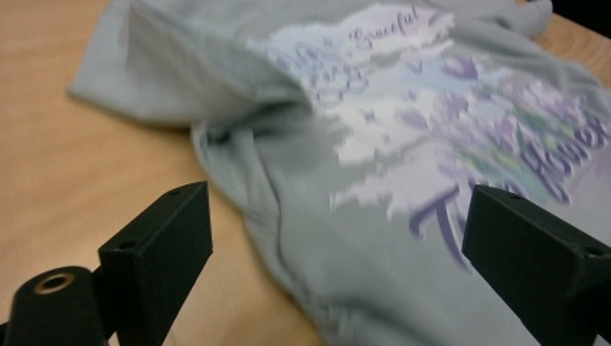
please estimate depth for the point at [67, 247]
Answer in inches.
Roughly 5.0 in.

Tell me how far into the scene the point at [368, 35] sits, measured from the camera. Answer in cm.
About 28.4 cm from the camera.

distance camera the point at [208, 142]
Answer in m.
Roughly 0.161 m from the viewpoint.

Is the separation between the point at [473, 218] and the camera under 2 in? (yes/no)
no

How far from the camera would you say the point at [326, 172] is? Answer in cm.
Looks like 17.2 cm.

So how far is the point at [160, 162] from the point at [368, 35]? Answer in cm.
The distance is about 21.6 cm.

